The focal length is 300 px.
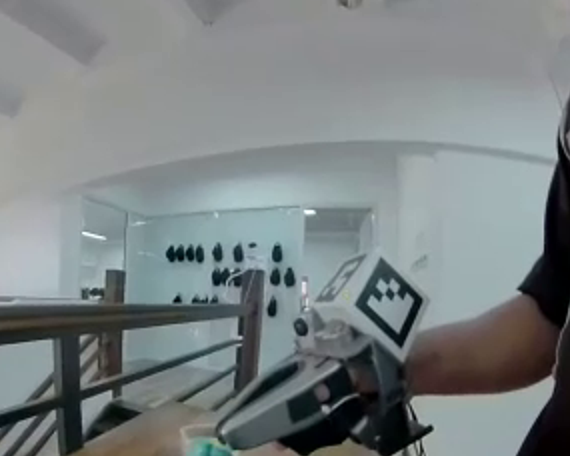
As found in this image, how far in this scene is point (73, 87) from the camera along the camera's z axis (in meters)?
3.17

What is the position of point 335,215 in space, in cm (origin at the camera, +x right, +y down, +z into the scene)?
(73.9, -20.1, 474.3)

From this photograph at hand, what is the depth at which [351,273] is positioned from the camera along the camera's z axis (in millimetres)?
249

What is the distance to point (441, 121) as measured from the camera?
87.19 inches

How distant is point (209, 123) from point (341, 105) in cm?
104.2

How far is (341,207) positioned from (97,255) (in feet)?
12.01

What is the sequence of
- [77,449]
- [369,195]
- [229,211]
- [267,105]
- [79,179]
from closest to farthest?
[77,449]
[267,105]
[79,179]
[369,195]
[229,211]

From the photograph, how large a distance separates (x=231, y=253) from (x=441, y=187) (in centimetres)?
301.4

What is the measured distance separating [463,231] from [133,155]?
273.9 cm

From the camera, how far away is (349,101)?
236.8 centimetres

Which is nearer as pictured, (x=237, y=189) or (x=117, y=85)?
(x=117, y=85)

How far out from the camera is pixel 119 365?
2.41 metres

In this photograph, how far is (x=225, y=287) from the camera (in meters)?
4.34

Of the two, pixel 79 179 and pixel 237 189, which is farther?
pixel 237 189

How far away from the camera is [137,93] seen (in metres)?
2.85

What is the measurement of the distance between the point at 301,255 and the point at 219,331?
63.64 inches

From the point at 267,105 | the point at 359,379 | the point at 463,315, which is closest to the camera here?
the point at 359,379

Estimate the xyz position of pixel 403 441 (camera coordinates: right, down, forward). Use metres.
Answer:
(0.113, 0.171, 0.217)

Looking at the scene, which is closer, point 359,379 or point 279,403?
point 279,403

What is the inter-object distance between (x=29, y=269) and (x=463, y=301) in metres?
4.47

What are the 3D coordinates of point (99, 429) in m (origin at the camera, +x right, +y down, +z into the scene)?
(-1.558, 1.650, 1.825)

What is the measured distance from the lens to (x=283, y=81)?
2516 mm

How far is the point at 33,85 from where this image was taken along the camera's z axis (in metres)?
3.16
